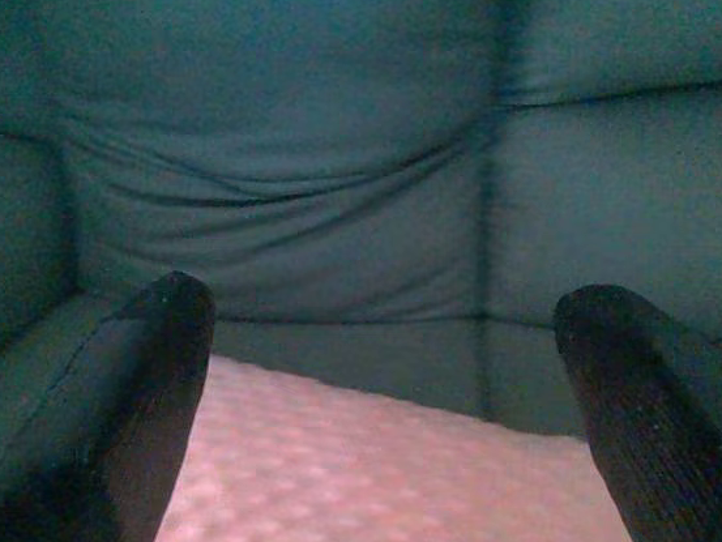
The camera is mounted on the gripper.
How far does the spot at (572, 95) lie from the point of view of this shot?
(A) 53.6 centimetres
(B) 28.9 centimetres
A

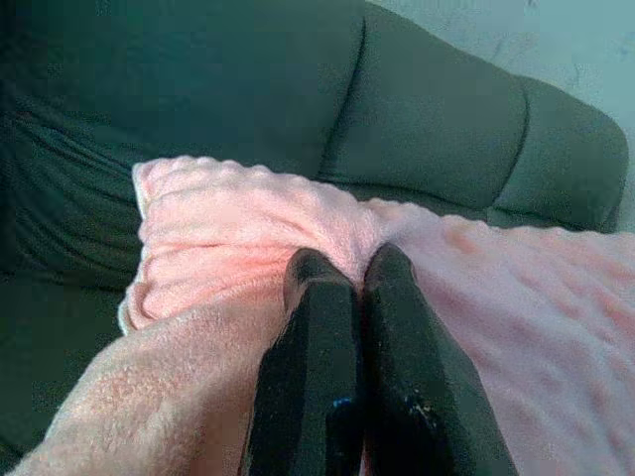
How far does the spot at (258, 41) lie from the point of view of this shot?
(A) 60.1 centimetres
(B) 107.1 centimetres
A

